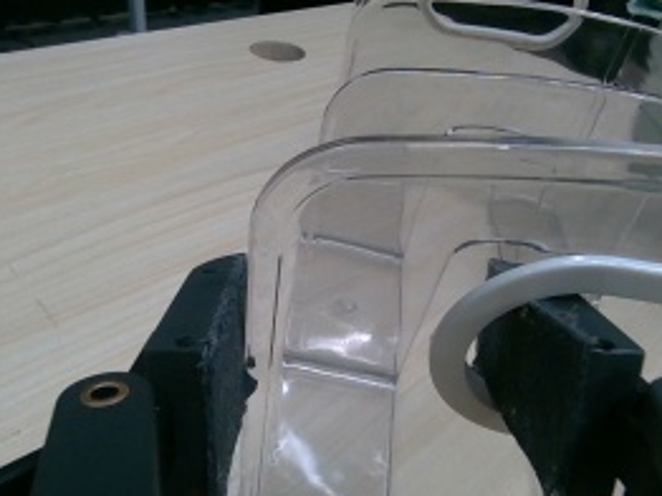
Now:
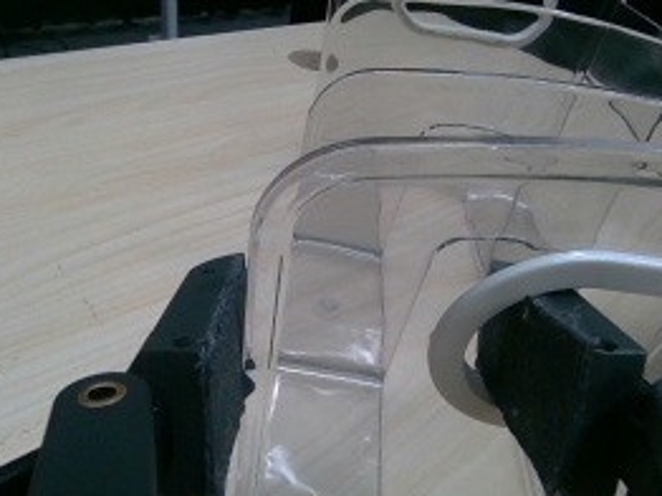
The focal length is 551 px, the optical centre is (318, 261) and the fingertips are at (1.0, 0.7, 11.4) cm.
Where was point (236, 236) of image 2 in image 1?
[193, 233]
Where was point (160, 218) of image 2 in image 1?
[116, 217]
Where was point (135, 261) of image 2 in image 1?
[90, 261]
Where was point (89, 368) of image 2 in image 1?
[44, 370]
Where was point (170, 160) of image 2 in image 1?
[128, 158]
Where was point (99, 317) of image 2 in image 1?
[54, 319]
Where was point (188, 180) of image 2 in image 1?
[145, 178]
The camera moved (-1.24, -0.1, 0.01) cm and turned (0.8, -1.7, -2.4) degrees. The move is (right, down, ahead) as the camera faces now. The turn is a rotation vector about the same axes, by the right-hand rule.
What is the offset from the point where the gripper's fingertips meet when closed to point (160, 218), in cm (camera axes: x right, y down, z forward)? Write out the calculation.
In image 1: (116, 217)
Lens distortion: small
With the camera's turn undone = (116, 217) rotated by (-0.8, 1.7, 2.4) degrees = (136, 217)
Parallax in x = 136 - 160 = -24 px
Pixels from centre = 136 - 318 = -182 px
Depth = (focal length · move right - pixels from centre · move ahead) / parallax = (551 · (-1.24) - (-182) · 0.01) / (-24) = (-683.24 - (-1.82)) / (-24) = -681.42 / (-24) = 28.4 cm
Right of the camera = (x - centre x) · depth / focal length = (160 - 318) · 28.4 / 551 = -8.1 cm
Down from the camera = (y - centre y) · depth / focal length = (218 - 261) · 28.4 / 551 = -2.2 cm
Offset = (right, down, depth) - fingertips = (-8.1, -2.2, 28.4) - (1.0, 0.7, 11.4) = (-9.1, -2.9, 17.0) cm
Between the fingers? no
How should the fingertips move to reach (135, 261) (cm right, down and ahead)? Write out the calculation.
In image 1: (90, 261)
Lens distortion: small
With the camera's turn undone = (90, 261) rotated by (-0.8, 1.7, 2.4) degrees = (109, 260)
Parallax in x = 109 - 135 = -26 px
Pixels from centre = 109 - 318 = -209 px
Depth = (focal length · move right - pixels from centre · move ahead) / parallax = (551 · (-1.24) - (-209) · 0.01) / (-26) = (-683.24 - (-2.09)) / (-26) = -681.15 / (-26) = 26.2 cm
Right of the camera = (x - centre x) · depth / focal length = (135 - 318) · 26.2 / 551 = -8.7 cm
Down from the camera = (y - centre y) · depth / focal length = (261 - 261) · 26.2 / 551 = 0.0 cm
Offset = (right, down, depth) - fingertips = (-8.7, 0.0, 26.2) - (1.0, 0.7, 11.4) = (-9.7, -0.7, 14.8) cm
Between the fingers? no
